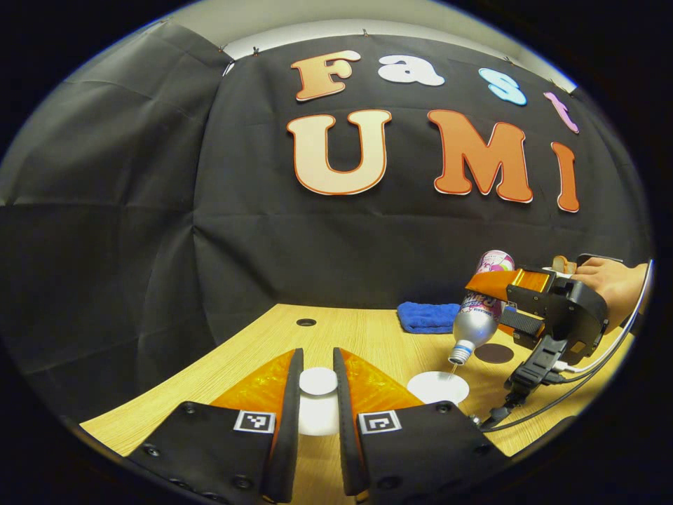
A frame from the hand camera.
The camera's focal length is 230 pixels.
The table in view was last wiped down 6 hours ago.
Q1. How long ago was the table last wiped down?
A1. 6 hours ago

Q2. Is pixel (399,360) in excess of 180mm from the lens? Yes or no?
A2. yes

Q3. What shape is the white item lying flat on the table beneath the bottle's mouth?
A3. Round and flat

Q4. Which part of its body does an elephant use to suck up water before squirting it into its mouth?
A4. An elephant uses its trunk to suck up water.

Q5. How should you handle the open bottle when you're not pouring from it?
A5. Keep it upright and grip it gently.

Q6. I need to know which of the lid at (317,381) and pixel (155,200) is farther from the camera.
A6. pixel (155,200)

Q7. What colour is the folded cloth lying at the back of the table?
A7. The cloth is blue.

